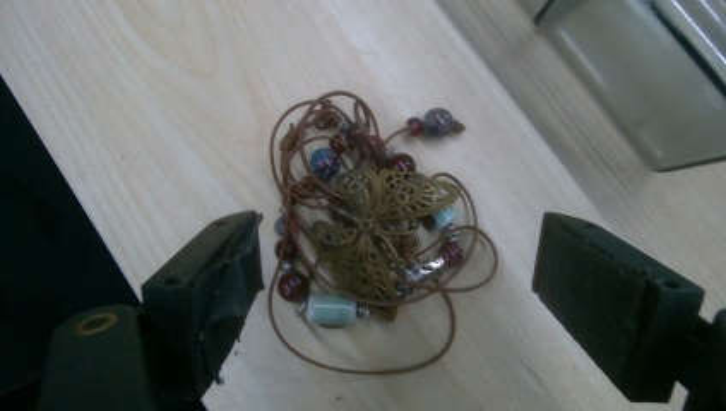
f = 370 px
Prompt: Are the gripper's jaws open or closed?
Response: The jaws are open.

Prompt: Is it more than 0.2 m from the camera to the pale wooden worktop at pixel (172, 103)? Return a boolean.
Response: False

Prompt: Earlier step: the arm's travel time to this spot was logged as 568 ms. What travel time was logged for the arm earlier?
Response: 568 ms

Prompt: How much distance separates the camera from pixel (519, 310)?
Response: 0.122 m

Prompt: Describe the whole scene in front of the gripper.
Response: A beaded cord necklace with a bronze-coloured filigree butterfly lies on a pale wooden surface between two dark gripper jaws. Its brown cord is looped around red, blue and pale green beads. Part of a clear or greyish object is visible at the top right, and the area at the left edge is dark.

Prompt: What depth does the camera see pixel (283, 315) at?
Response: 0.123 m

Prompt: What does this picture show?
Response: It shows a tangled beaded necklace with a butterfly pendant on a light wood surface, seen from a robot gripper.

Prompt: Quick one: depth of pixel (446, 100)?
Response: 0.128 m

